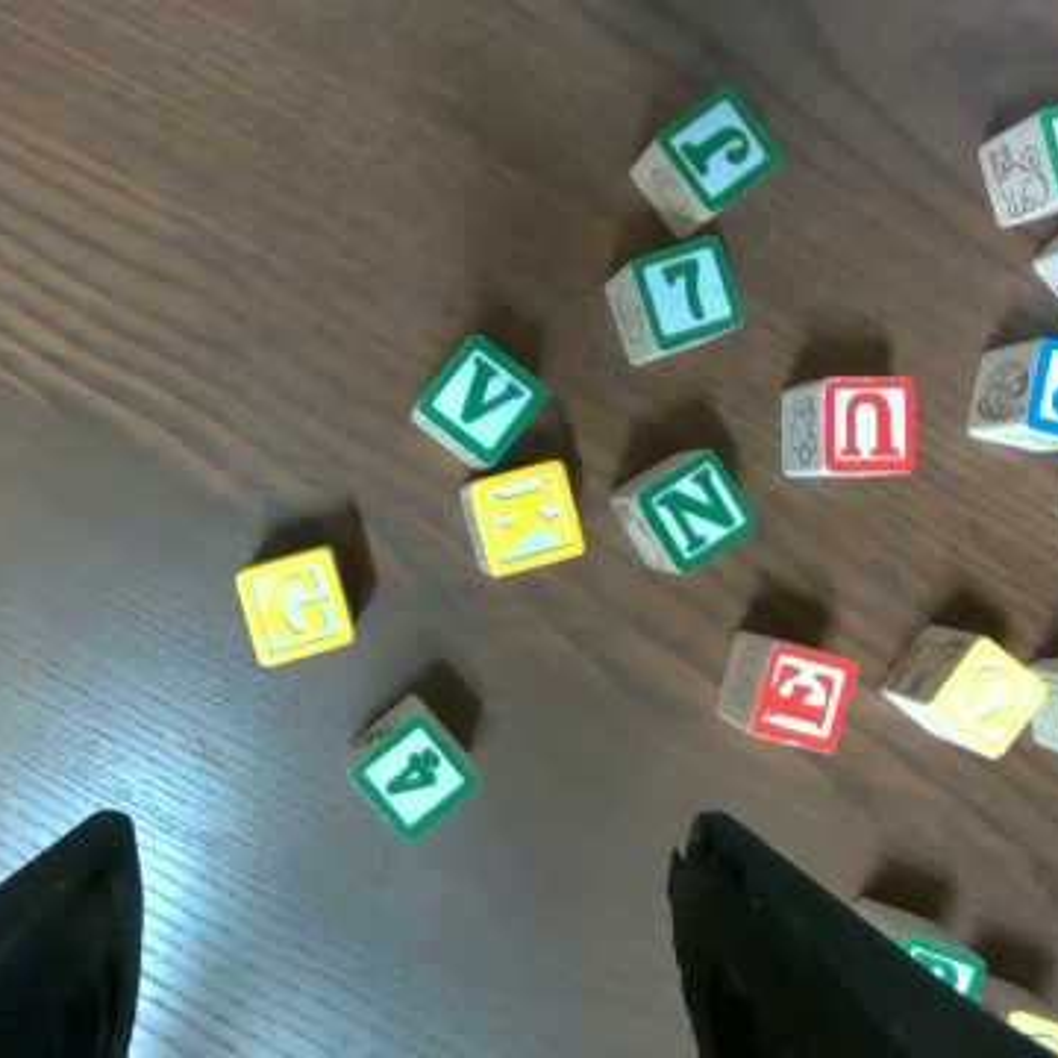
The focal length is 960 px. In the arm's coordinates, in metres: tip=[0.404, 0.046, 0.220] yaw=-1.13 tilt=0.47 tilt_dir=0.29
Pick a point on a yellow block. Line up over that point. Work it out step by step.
Yellow block: at (292, 598)
Spot straight below the gripper: (346, 644)
Offset right in the image ≈ -0.016 m
Offset up in the image ≈ 0.014 m
Image right, in the arm's axes = (cos(yaw), sin(yaw)) = (cos(-1.13), sin(-1.13)) = (0.427, -0.904)
Image up, in the arm's axes = (-sin(yaw), cos(yaw)) = (0.904, 0.427)
Move = offset right × image right + offset up × image up = -0.016 × (0.427, -0.904) + 0.014 × (0.904, 0.427) = (0.006, 0.020) m
Goal = tip + move = (0.404, 0.046) + (0.006, 0.020) = (0.410, 0.066) m
Length of the move = √(0.006² + 0.020²) = 0.021 m
Lined up already (within 0.02 m)? 0.021 ≥ 0.02, so no
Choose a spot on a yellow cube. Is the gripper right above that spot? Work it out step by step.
Yellow cube: at (521, 509)
Spot straight below the gripper: (346, 644)
Offset right in the image ≈ 0.054 m
Offset up in the image ≈ 0.041 m
Image right, in the arm's axes = (cos(yaw), sin(yaw)) = (cos(-1.13), sin(-1.13)) = (0.427, -0.904)
Image up, in the arm's axes = (-sin(yaw), cos(yaw)) = (0.904, 0.427)
Move = offset right × image right + offset up × image up = 0.054 × (0.427, -0.904) + 0.041 × (0.904, 0.427) = (0.060, -0.031) m
Goal = tip + move = (0.404, 0.046) + (0.060, -0.031) = (0.464, 0.015) m
Length of the move = √(0.060² + (-0.031)²) = 0.068 m
Lined up (within 0.02 m)? 0.068 ≥ 0.02, so no
